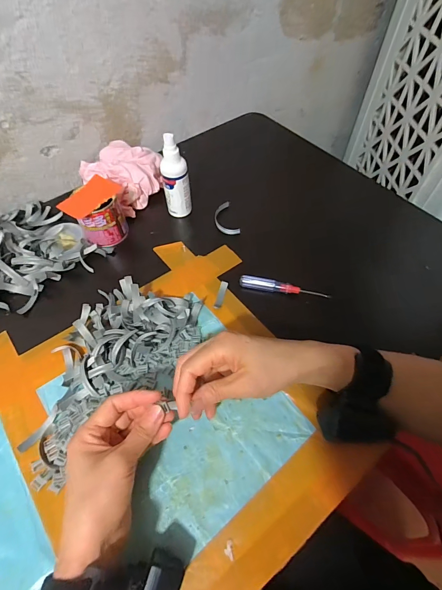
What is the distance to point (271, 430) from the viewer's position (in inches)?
13.32

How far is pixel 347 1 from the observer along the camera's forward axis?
68.6 cm

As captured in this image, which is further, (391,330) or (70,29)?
(391,330)

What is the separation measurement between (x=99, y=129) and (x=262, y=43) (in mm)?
366

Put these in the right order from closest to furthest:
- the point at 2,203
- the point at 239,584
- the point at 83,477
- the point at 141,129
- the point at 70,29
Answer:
1. the point at 83,477
2. the point at 239,584
3. the point at 70,29
4. the point at 2,203
5. the point at 141,129

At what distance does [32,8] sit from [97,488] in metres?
0.536

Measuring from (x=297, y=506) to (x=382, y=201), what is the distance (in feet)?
1.761

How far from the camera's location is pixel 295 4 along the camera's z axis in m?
0.601

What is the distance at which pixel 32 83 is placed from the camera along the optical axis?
431 mm

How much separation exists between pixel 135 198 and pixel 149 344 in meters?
0.261

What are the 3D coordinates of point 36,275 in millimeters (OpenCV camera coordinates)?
(-263, -27, 444)

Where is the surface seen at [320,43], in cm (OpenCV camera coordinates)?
(22.3, -56.4, 70.1)

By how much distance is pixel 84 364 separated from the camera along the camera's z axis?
0.361 metres

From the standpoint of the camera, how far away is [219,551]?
0.281 metres

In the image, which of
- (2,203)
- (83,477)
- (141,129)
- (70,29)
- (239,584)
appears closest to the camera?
(83,477)

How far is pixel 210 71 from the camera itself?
583 millimetres

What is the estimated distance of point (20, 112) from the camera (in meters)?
0.442

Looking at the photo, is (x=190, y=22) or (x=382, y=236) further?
(x=382, y=236)

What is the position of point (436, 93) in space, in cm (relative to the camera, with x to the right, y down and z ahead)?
(40.1, -37.4, 57.9)

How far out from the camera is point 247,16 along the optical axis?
556 millimetres

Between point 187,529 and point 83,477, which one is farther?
point 187,529

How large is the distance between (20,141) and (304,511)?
60.3 cm

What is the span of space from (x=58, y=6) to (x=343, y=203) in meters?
0.573
